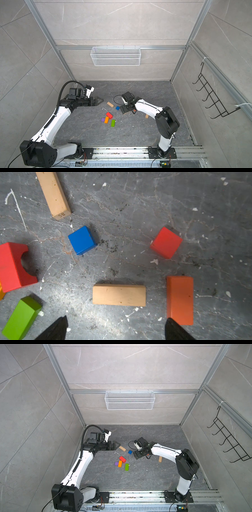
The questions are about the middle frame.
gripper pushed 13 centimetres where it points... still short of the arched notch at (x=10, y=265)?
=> no
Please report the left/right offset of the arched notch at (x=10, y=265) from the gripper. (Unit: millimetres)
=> 143 millimetres to the left
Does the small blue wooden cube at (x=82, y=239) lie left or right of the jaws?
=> left
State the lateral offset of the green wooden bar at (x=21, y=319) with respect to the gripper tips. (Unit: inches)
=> 5.6 inches to the left
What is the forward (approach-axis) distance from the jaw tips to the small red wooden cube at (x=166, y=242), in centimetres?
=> 7.7 centimetres
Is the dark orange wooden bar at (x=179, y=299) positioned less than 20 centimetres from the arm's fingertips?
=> yes
